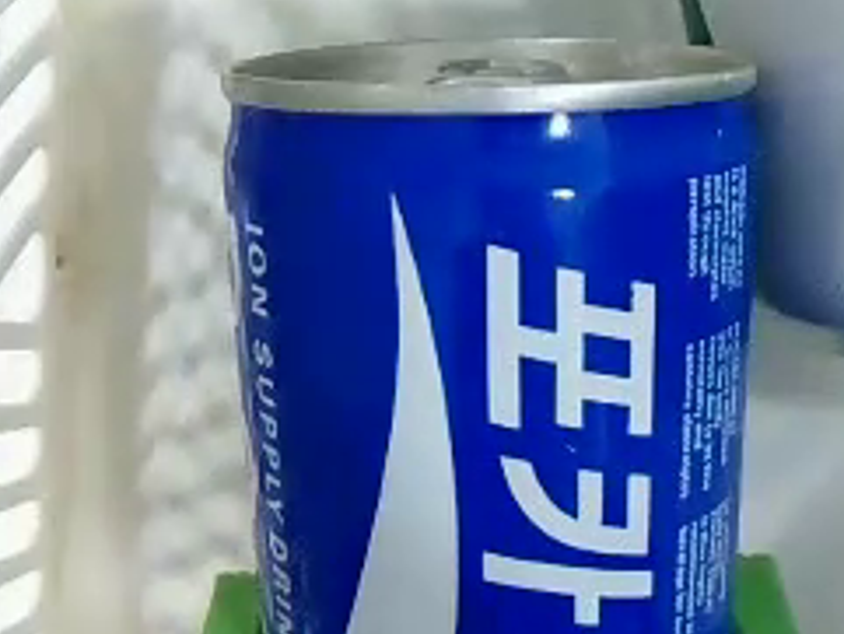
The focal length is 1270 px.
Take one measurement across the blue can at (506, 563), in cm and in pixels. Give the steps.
Actual size ~ 4.6 cm
Endpoints: (260, 563), (733, 563)
Size in the image = 733 - 260 = 473 px
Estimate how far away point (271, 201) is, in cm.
10.8
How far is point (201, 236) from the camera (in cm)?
17.4
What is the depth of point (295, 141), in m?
0.105
